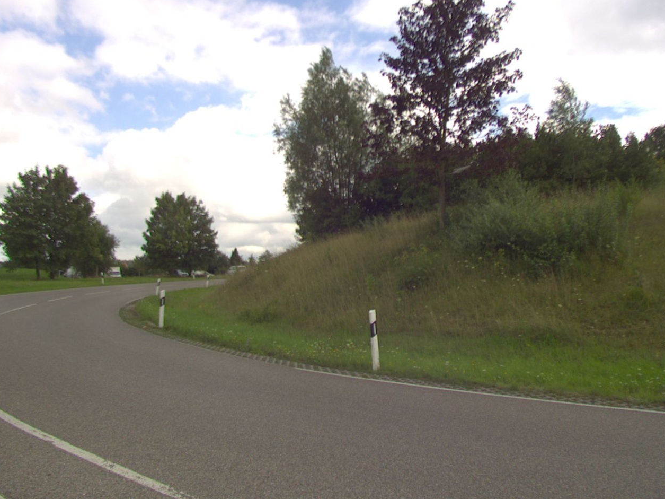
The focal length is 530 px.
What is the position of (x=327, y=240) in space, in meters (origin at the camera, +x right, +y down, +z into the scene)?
(-0.25, -0.44, 27.22)

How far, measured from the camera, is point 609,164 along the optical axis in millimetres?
25269

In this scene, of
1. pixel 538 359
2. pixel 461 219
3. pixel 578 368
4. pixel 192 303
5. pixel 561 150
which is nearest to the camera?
pixel 578 368

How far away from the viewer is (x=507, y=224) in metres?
15.4

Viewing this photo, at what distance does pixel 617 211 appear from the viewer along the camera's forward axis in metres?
14.3

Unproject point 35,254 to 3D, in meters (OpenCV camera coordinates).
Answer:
(-26.42, 0.45, 46.55)

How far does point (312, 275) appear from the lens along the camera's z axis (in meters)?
19.2

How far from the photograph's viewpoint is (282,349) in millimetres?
11546

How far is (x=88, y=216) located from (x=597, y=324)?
50.1 metres

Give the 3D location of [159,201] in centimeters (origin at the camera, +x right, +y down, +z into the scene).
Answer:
(-2226, -595, 6797)

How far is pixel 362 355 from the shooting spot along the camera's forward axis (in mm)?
10708

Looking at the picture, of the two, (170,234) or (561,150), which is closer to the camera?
(561,150)

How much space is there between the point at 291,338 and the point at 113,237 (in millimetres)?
57597

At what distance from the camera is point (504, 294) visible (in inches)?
525

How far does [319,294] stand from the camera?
17.0 metres

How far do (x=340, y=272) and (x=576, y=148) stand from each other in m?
14.3

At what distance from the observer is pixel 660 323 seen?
36.6ft

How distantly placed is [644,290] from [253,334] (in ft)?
31.2

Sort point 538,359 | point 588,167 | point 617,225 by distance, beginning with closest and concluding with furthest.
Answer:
point 538,359, point 617,225, point 588,167

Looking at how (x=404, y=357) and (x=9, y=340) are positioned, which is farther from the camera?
(x=9, y=340)

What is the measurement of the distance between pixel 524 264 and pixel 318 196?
1556 centimetres

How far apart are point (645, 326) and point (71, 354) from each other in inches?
460

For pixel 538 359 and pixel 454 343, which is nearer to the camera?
pixel 538 359
